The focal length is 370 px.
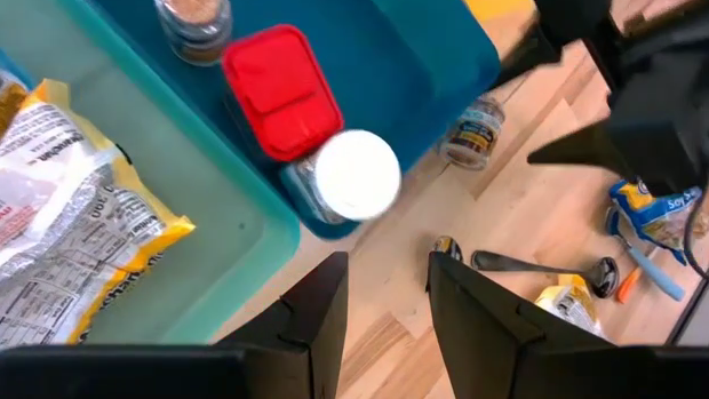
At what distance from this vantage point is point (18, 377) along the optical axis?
36 mm

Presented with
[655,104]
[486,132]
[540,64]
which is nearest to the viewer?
[655,104]

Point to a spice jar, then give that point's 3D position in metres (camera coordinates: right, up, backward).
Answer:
(194, 15), at (-0.084, 0.097, -0.194)

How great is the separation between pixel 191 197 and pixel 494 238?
10.44 inches

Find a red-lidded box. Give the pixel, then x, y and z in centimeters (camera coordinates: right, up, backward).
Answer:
(280,89), at (-3.8, 5.7, -19.2)

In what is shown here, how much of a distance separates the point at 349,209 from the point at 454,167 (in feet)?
0.589

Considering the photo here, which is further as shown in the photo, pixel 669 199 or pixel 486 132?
pixel 669 199

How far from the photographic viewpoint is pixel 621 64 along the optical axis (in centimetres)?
21.7

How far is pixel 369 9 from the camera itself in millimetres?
301

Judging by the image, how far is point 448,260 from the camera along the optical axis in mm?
98

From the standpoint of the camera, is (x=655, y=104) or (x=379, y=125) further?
(x=379, y=125)

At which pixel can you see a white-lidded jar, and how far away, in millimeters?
(355, 176), 182 millimeters

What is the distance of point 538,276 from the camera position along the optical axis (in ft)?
1.201

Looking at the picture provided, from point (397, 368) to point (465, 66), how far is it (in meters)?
0.253

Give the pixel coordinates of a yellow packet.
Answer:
(69, 185)

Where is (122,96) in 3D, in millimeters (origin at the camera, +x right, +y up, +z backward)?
(-152, 68, -243)

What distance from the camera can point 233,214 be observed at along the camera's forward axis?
10.51 inches

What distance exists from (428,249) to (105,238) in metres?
0.236

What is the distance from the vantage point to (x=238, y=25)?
266 millimetres

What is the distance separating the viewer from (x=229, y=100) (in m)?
0.255

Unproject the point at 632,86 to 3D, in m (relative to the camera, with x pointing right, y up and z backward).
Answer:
(0.153, 0.062, -0.201)
